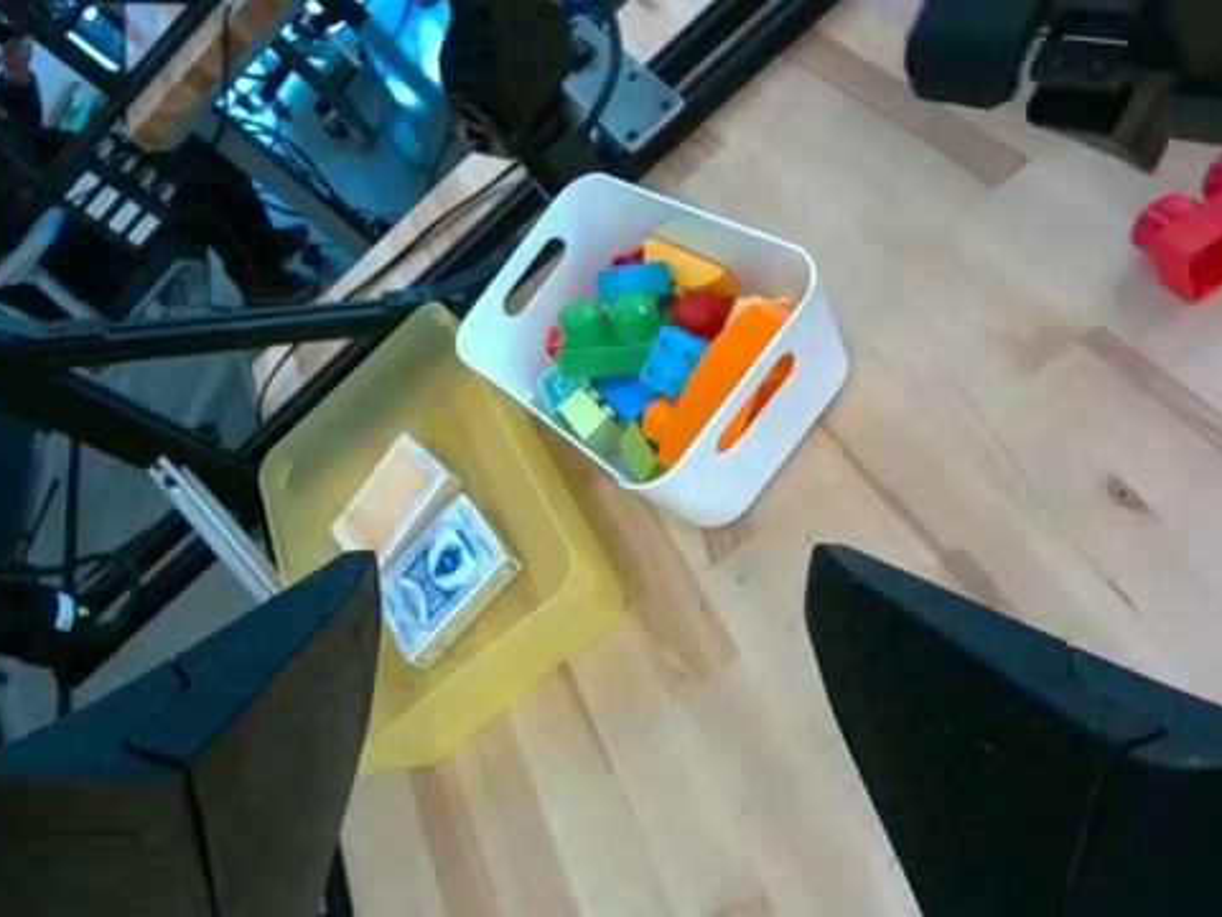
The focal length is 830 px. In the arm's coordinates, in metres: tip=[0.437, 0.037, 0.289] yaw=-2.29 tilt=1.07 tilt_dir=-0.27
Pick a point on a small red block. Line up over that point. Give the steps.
Small red block: at (703, 306)
Going straight down, the gripper lands at: (1059, 830)
Gap right in the picture ≈ -0.089 m
Gap up in the picture ≈ 0.269 m
Picture right, in the arm's axes = (cos(yaw), sin(yaw)) = (cos(-2.29), sin(-2.29)) = (-0.659, -0.752)
Picture up, in the arm's axes = (-sin(yaw), cos(yaw)) = (0.752, -0.659)
Move = gap right × picture right + gap up × picture up = -0.089 × (-0.659, -0.752) + 0.269 × (0.752, -0.659) = (0.261, -0.110) m
New position = tip + move = (0.437, 0.037) + (0.261, -0.110) = (0.698, -0.073) m
Length of the move = √(0.261² + (-0.110)²) = 0.283 m
Lined up already (within 0.02 m)? 0.283 ≥ 0.02, so no
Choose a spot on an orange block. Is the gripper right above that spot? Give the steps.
Orange block: at (744, 340)
Going straight down, the gripper lands at: (1059, 830)
Gap right in the picture ≈ -0.056 m
Gap up in the picture ≈ 0.206 m
Picture right, in the arm's axes = (cos(yaw), sin(yaw)) = (cos(-2.29), sin(-2.29)) = (-0.659, -0.752)
Picture up, in the arm's axes = (-sin(yaw), cos(yaw)) = (0.752, -0.659)
Move = gap right × picture right + gap up × picture up = -0.056 × (-0.659, -0.752) + 0.206 × (0.752, -0.659) = (0.192, -0.094) m
New position = tip + move = (0.437, 0.037) + (0.192, -0.094) = (0.629, -0.057) m
Length of the move = √(0.192² + (-0.094)²) = 0.214 m
Lined up (within 0.02 m)? 0.214 ≥ 0.02, so no
